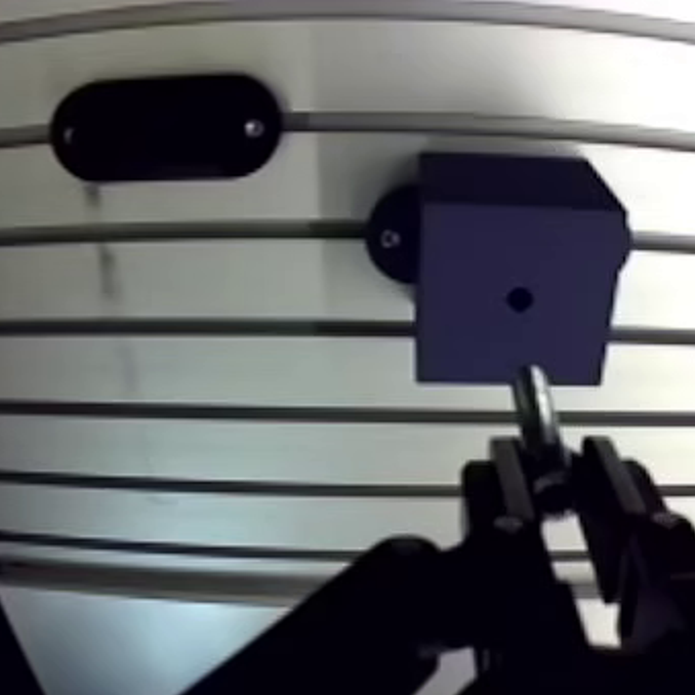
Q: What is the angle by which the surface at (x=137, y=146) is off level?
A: 6 deg
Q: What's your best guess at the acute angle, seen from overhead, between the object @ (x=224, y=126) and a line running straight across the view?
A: 0 deg
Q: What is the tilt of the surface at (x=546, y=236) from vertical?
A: 89 deg
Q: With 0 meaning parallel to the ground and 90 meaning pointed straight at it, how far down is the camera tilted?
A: 61 deg
